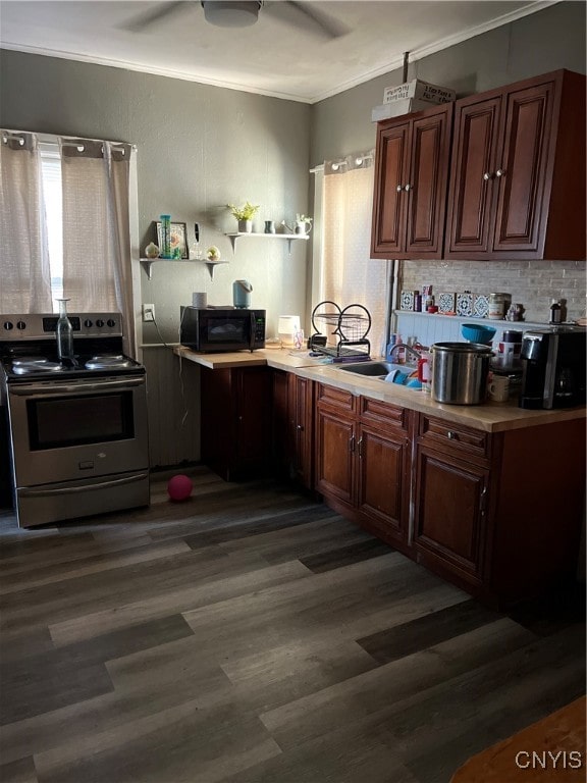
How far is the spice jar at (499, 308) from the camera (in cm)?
298.0
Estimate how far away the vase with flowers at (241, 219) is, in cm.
414.5
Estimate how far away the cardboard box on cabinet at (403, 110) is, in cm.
316.0
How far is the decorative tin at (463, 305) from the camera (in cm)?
322.9
